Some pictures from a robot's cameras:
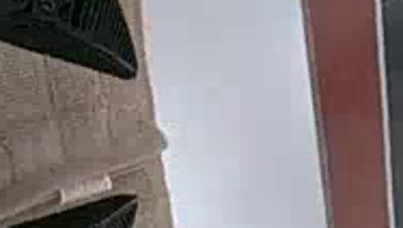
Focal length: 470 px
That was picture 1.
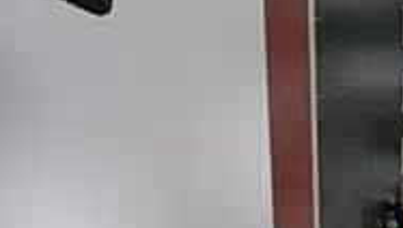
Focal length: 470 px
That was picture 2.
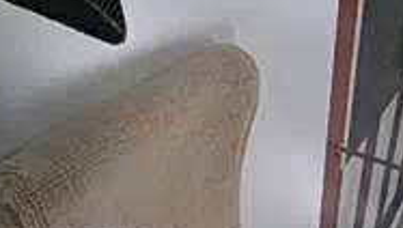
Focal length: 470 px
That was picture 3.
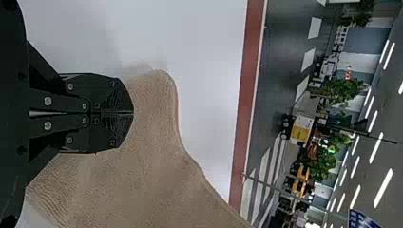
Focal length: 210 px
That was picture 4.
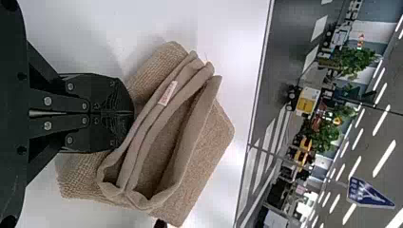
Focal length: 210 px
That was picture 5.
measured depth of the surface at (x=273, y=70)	144.6in.
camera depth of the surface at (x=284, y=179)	321.8in.
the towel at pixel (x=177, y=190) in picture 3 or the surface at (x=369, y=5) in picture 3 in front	The towel at pixel (x=177, y=190) in picture 3.
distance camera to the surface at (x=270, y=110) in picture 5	171.3in.
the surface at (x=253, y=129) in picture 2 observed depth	20.3in.
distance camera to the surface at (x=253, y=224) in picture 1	15.9in.
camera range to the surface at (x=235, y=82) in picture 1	14.8in.
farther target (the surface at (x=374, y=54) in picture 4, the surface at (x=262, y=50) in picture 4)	The surface at (x=374, y=54) in picture 4.
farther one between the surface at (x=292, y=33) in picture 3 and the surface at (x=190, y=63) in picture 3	The surface at (x=292, y=33) in picture 3.
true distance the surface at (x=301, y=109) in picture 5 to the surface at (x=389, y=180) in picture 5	97.4in.
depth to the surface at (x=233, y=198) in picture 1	15.0in.
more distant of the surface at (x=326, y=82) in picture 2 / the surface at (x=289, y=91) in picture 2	The surface at (x=326, y=82) in picture 2.
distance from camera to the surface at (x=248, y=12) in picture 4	90.6in.
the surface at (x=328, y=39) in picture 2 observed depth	132.2in.
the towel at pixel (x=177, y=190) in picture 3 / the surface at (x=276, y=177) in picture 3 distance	7.4in.
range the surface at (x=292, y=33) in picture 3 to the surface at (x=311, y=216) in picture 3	12.1in.
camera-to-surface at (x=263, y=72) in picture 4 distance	129.0in.
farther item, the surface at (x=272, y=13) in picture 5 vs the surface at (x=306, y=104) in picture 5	The surface at (x=306, y=104) in picture 5.
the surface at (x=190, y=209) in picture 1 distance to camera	13.5in.
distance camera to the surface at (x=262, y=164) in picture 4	184.4in.
